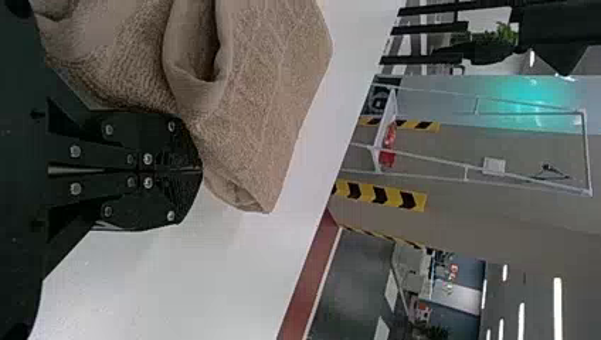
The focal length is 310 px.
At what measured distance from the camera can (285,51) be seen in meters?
0.232

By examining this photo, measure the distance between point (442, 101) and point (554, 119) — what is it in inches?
28.12

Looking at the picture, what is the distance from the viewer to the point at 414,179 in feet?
6.885

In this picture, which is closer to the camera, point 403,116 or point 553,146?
point 553,146

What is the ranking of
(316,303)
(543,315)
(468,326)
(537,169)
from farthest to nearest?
(468,326) → (543,315) → (316,303) → (537,169)

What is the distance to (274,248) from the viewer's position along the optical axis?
348mm

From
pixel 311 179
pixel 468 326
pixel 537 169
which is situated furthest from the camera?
pixel 468 326

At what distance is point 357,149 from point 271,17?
218.9cm

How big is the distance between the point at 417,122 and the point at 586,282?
5.140ft

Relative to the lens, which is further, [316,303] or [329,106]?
[316,303]

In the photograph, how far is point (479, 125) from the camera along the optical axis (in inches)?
86.65

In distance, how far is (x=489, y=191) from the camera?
189.7 centimetres

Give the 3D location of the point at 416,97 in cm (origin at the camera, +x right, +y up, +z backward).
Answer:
(88.9, 57.5, -246.1)

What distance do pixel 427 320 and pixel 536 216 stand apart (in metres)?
12.978

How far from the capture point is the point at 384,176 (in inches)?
85.69

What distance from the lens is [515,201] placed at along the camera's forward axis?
5.969 ft

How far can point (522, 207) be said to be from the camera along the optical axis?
1.790m

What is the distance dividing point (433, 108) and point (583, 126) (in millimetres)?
897

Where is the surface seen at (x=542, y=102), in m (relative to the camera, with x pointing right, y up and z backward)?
(1.669, 0.465, -2.146)

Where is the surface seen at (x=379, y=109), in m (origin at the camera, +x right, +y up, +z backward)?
(0.629, 0.502, -2.617)

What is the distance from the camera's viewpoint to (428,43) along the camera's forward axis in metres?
6.306

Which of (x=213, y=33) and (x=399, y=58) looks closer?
(x=213, y=33)

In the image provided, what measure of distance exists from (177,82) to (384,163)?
77.74 inches
